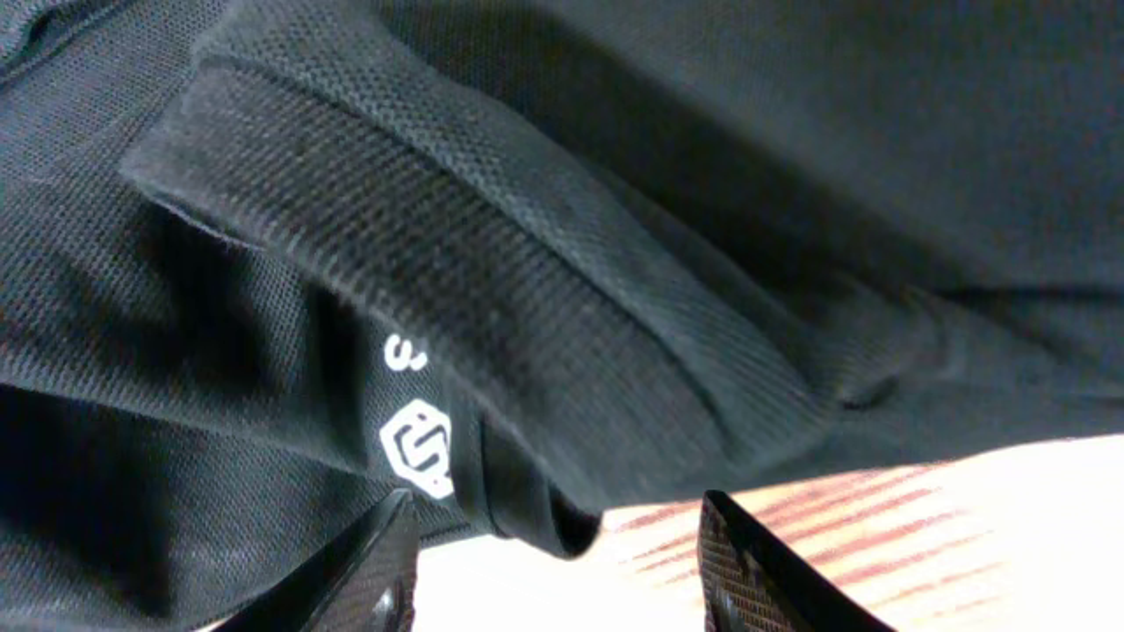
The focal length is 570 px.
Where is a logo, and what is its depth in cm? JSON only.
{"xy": [415, 436], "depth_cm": 10.5}
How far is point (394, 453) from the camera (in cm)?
10.6
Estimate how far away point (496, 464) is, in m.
0.096
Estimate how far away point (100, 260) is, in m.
0.078
